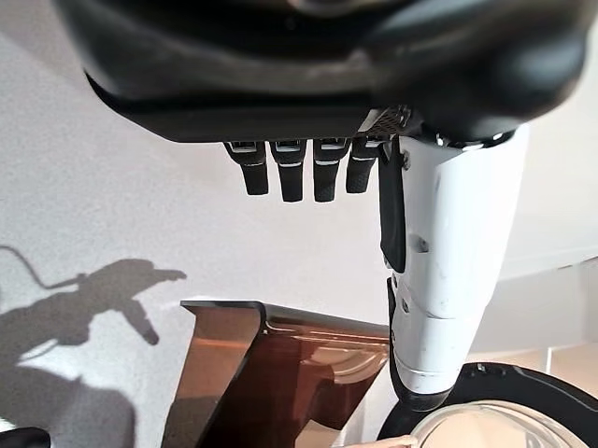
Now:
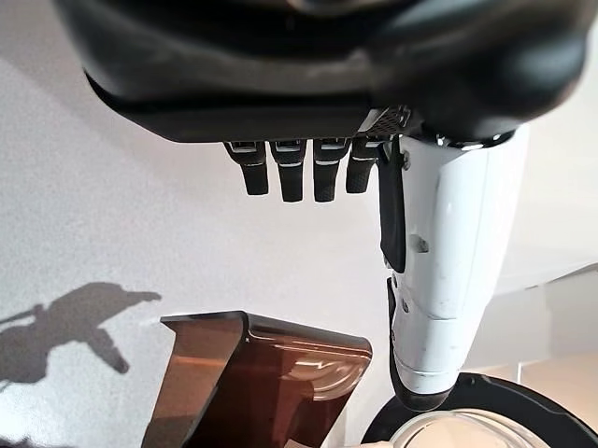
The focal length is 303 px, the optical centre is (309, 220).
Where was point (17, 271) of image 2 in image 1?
[38, 257]
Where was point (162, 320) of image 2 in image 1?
[182, 304]
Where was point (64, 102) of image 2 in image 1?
[74, 83]
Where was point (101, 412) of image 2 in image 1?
[126, 393]
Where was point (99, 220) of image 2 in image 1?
[115, 205]
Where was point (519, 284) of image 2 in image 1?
[550, 264]
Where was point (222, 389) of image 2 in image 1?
[241, 379]
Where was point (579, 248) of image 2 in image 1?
out of view
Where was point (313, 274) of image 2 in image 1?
[332, 256]
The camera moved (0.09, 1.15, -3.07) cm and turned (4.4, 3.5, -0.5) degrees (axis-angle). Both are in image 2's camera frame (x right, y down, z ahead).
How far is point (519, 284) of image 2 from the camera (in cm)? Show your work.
In image 1: (550, 264)
Lens distortion: small
With the camera's turn undone = (550, 264) rotated by (-4.4, -3.5, 0.5) degrees = (524, 288)
Disparity in x = 524 - 519 = 5 px, too small to triangulate
Depth ~ 142.9 cm
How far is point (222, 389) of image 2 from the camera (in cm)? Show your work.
In image 1: (241, 379)
Lens distortion: small
With the camera's turn undone = (241, 379) rotated by (-4.4, -3.5, 0.5) degrees = (216, 412)
Disparity in y = 412 - 389 = 23 px
Pixels from centre = 412 - 220 = 192 px
Depth = (focal length * move down - pixels from centre * move ahead) / disparity = (303 * 1.15 - 192 * (-3.07)) / 23 = (348.45 - (-589.44)) / 23 = 937.89 / 23 = 40.8 cm
